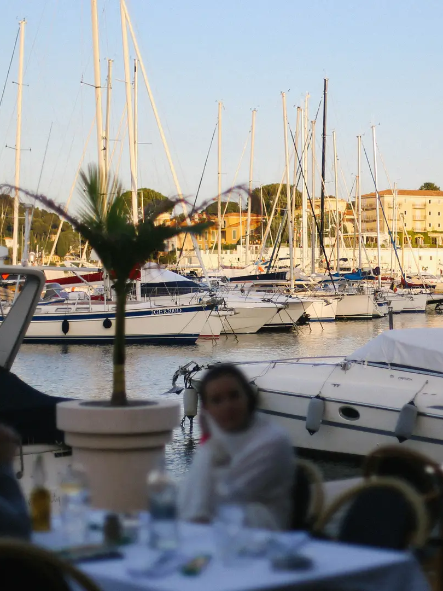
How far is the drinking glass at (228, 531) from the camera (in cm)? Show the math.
Opposite edges: (228, 505), (228, 565)
Real size ≈ 21.0 cm
Size in pixels = 565 − 505 = 60 px
Focal length ≈ 1040 px
Distance from the camera = focal length × real size ÷ size in pixels = 1040 × 21.0 ÷ 60 = 364.0 cm
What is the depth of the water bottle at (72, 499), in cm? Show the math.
Opposite edges: (74, 463), (74, 545)
Real size ≈ 32.0 cm
Size in pixels = 545 − 463 = 82 px
Distance from the camera = focal length × real size ÷ size in pixels = 1040 × 32.0 ÷ 82 = 405.9 cm
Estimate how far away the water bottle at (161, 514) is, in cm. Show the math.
Opposite edges: (161, 467), (164, 551)
Real size ≈ 31.0 cm
Size in pixels = √((164 − 161)² + (551 − 467)²) = 84 px
Distance from the camera = focal length × real size ÷ size in pixels = 1040 × 31.0 ÷ 84 = 383.8 cm
